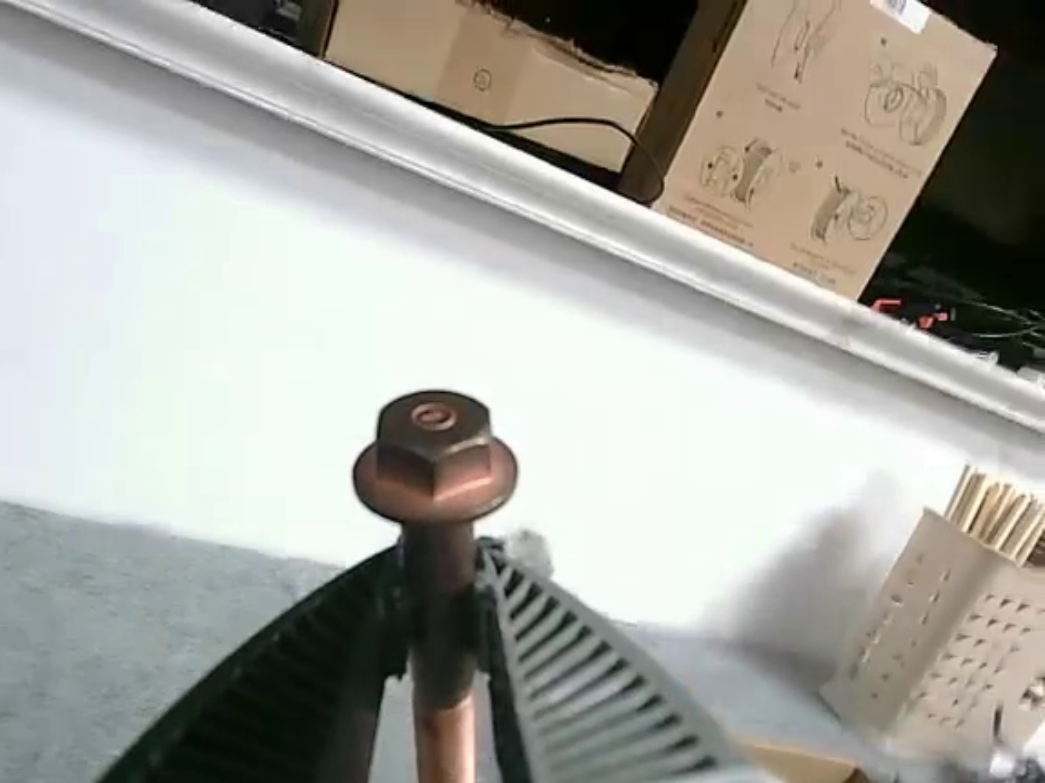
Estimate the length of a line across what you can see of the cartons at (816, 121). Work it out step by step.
Actual span ≈ 16.7 cm
Edges: (678, 54), (928, 175)
Span in the image = √((928 − 678)² + (175 − 54)²) = 278 px
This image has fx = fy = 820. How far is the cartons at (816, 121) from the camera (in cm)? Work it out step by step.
Distance from the camera = focal length × actual span / span in the image = 820 × 16.7 / 278 = 49.3 cm
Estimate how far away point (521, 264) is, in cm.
46.6
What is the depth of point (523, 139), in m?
0.469
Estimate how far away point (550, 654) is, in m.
0.101
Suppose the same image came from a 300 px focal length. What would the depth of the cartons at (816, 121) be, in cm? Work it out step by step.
Distance from the camera = focal length × actual span / span in the image = 300 × 16.7 / 278 = 18.0 cm
